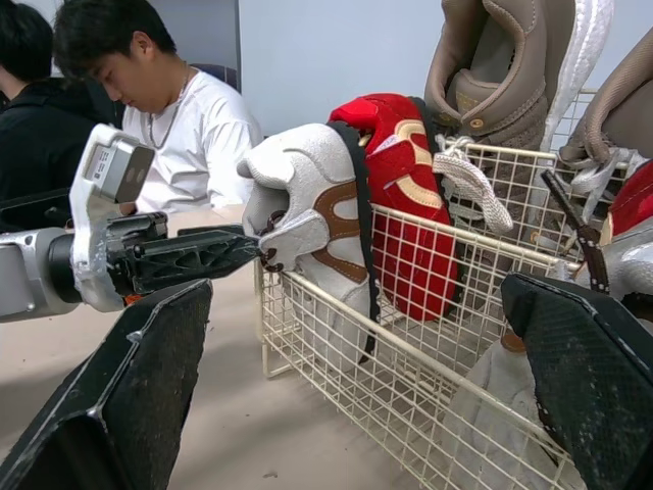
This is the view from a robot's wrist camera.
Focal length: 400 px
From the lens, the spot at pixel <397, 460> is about two hundred fifty-six millimetres away.
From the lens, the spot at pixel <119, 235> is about two hundred forty-seven millimetres away.
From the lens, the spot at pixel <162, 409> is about seventy-one millimetres away.
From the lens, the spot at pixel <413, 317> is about two hundred eighty-five millimetres away.
